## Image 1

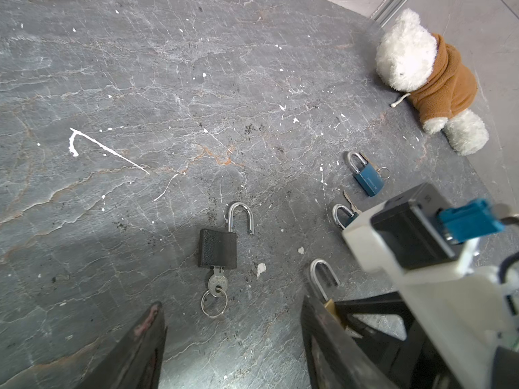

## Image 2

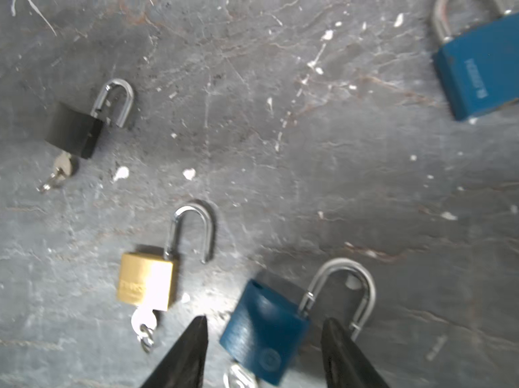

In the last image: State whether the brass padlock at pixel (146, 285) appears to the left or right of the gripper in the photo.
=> left
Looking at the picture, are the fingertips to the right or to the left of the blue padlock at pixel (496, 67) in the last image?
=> left
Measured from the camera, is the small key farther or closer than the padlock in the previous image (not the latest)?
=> closer
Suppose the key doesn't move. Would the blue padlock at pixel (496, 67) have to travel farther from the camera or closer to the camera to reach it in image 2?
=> farther
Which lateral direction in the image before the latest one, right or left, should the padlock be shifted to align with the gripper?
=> left
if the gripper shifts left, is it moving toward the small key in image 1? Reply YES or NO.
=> YES
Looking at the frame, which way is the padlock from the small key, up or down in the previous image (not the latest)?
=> up
